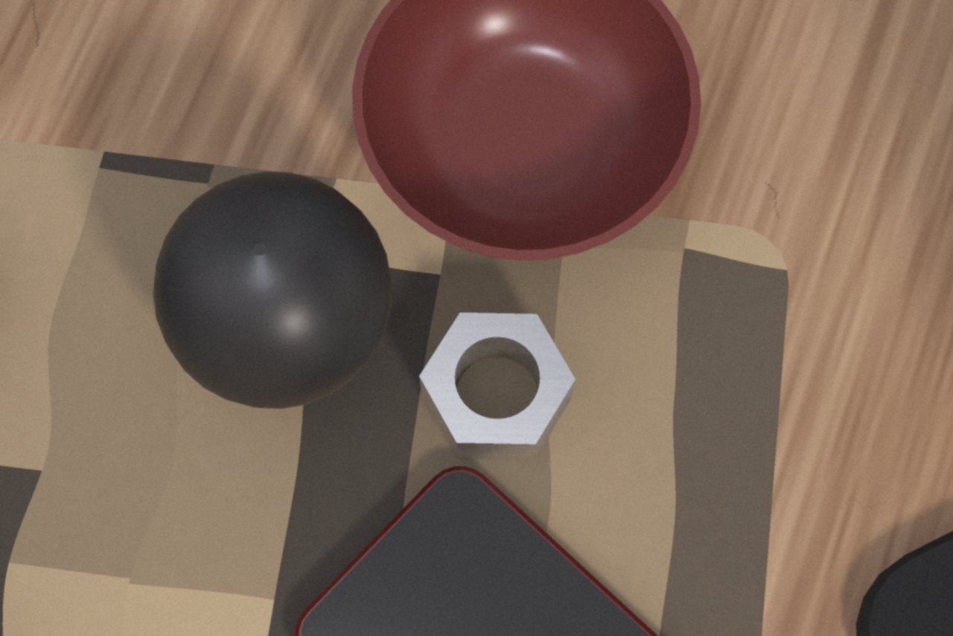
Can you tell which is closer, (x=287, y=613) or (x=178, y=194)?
(x=287, y=613)

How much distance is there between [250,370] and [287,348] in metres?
0.01

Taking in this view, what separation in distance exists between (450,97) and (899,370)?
160 millimetres

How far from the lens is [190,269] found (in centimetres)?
47.6

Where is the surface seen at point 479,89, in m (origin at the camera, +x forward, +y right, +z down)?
(0.554, 0.001, -0.071)

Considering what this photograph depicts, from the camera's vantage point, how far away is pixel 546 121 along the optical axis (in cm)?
55.1

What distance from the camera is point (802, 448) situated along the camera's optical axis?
52.3 cm

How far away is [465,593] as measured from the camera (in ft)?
1.65

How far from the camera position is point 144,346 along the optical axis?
533 mm

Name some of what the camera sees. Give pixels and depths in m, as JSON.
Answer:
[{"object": "bowl", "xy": [526, 118], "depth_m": 0.551}]

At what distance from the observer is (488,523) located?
0.51 metres

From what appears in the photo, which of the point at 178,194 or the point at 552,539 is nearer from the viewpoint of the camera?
the point at 552,539

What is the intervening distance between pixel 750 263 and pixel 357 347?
130 mm

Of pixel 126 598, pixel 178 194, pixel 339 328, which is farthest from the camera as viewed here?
pixel 178 194

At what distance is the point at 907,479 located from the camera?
520 mm

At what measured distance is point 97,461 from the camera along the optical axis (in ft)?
1.71

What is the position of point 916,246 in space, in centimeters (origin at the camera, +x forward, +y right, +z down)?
(54.2, 13.3, -2.2)

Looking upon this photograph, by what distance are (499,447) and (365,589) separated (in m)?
0.06
